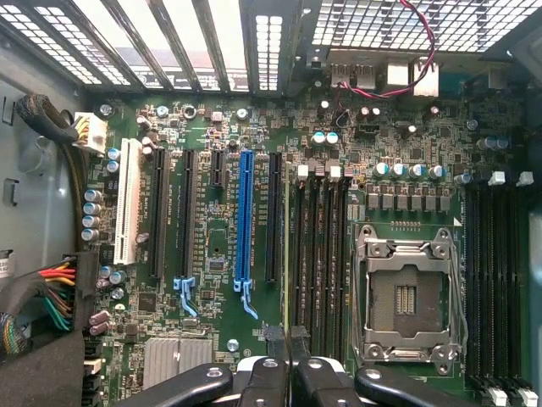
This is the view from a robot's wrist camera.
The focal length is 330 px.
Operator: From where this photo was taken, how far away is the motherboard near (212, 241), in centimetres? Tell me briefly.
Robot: 23.9 cm, roughly.
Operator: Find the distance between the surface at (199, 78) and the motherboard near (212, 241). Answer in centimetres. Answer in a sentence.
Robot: It comes to 11.2 cm.
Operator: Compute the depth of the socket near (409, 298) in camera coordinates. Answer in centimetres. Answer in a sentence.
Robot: I'd estimate 23.7 cm.
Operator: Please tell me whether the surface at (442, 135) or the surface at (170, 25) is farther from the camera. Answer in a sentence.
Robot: The surface at (442, 135) is deeper.
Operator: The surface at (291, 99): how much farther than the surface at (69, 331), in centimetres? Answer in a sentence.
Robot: It's 4.2 cm deeper.
